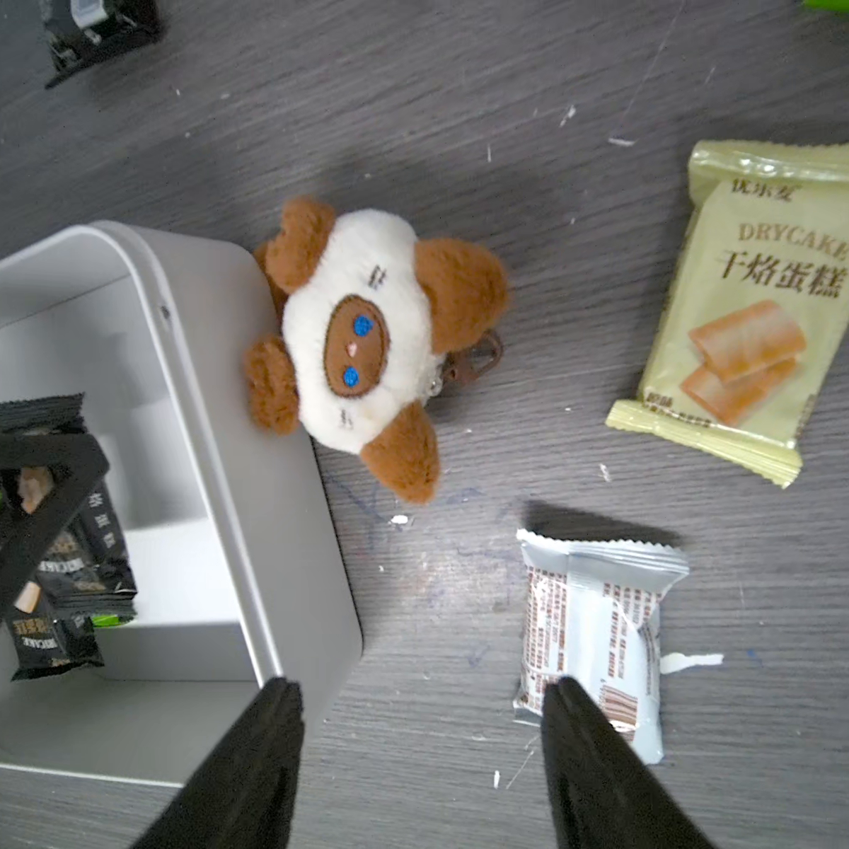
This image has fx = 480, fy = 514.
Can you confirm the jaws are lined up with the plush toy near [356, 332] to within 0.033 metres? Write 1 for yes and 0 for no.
0
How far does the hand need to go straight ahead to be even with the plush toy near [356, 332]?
7.9 centimetres forward.
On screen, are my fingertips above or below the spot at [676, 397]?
In the image, the fingertips are below the spot at [676, 397].
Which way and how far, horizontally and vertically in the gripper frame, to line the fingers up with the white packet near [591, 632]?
It's 5.2 centimetres to the right and 4.4 centimetres down in the gripper's frame.
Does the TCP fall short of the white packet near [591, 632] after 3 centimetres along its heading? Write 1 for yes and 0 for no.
1
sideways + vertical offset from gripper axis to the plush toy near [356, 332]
The alignment correction needed for the plush toy near [356, 332] in the tool frame is 2.5 centimetres to the left and 4.7 centimetres up.
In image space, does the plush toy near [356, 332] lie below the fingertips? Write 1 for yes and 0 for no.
0.
